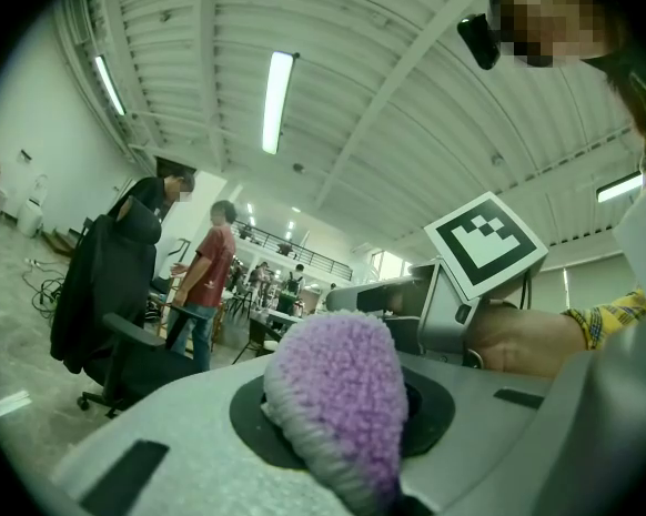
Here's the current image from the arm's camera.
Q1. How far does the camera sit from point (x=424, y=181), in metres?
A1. 1.979 m.

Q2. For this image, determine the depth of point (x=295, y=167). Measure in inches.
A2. 81.2 in.

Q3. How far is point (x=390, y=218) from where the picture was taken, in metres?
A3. 3.024 m.

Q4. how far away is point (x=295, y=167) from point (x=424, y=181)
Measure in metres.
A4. 1.757 m.

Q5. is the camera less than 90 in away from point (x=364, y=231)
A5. No.

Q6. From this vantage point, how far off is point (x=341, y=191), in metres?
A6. 2.791 m.

